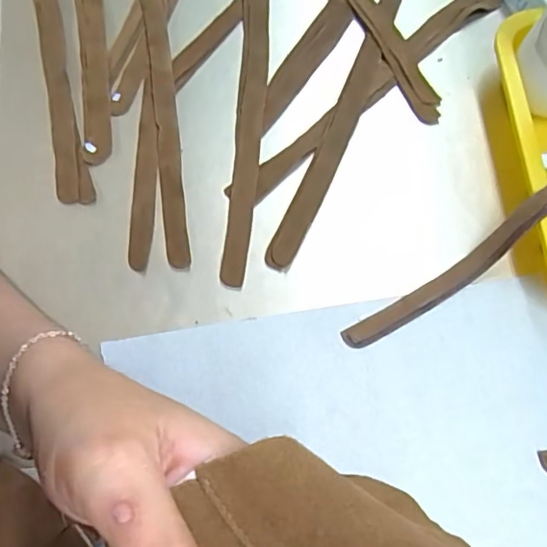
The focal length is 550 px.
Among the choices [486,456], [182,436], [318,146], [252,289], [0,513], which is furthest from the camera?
[318,146]

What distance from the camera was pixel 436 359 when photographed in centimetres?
38.4

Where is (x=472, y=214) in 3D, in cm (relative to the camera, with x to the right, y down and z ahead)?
(15.7, -4.6, 43.6)

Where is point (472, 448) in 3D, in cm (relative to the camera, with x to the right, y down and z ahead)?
(13.4, 11.8, 36.1)

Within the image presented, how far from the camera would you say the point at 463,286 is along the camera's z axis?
40.6 centimetres

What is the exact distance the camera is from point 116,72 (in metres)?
0.478

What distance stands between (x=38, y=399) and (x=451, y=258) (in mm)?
323

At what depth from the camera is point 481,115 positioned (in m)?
0.481

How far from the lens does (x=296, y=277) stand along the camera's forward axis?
1.354 ft

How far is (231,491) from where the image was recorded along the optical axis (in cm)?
15.3

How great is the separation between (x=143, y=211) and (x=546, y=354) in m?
0.320

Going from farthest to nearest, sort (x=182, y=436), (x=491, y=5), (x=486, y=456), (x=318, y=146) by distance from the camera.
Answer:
1. (x=491, y=5)
2. (x=318, y=146)
3. (x=486, y=456)
4. (x=182, y=436)

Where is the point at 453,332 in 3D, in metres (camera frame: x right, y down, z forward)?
(0.129, 0.043, 0.391)

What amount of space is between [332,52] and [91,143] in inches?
8.81

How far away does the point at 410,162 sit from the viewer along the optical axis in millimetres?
452

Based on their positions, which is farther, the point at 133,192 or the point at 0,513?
the point at 133,192

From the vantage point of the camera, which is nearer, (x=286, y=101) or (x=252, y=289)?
(x=252, y=289)

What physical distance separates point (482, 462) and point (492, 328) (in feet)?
0.314

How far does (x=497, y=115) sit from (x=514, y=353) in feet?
0.698

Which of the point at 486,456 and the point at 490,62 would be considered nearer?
the point at 486,456

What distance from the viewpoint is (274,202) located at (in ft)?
1.423

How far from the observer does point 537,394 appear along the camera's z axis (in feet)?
1.231

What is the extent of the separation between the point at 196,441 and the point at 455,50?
45.8 cm
